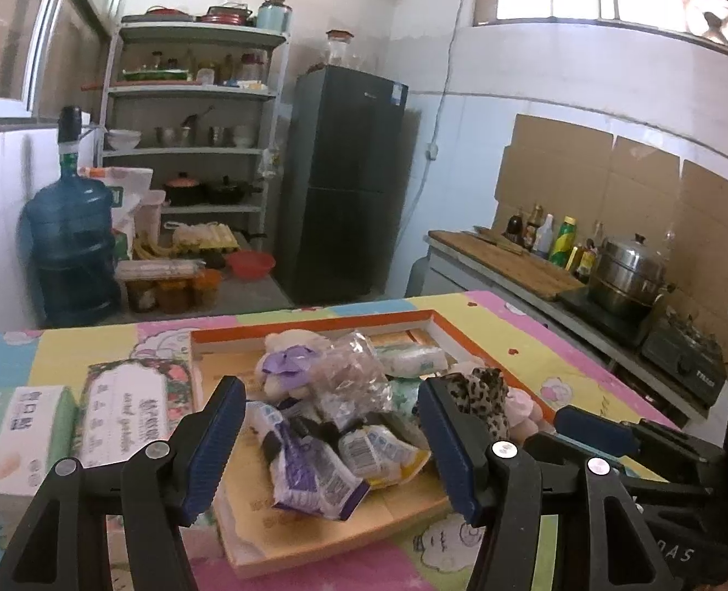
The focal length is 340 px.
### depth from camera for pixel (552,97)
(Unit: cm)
about 125.0 cm

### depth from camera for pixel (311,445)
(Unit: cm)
about 20.7 cm

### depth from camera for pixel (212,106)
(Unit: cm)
about 172.1 cm

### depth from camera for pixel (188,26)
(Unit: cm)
about 119.2 cm

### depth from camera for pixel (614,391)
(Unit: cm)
about 38.0 cm

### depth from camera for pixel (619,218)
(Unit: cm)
about 108.3 cm

